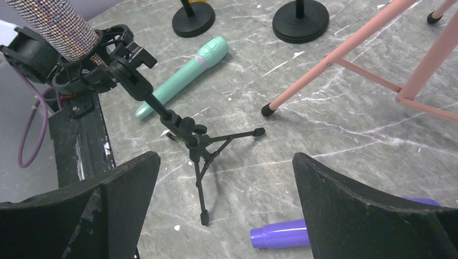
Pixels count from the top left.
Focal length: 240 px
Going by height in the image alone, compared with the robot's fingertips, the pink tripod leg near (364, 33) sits higher.
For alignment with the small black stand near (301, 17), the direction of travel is right.
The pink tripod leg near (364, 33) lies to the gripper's right.
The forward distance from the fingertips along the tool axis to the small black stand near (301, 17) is 16 inches.
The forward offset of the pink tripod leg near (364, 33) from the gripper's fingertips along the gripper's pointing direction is 6 inches.
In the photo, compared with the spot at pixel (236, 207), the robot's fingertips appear higher.
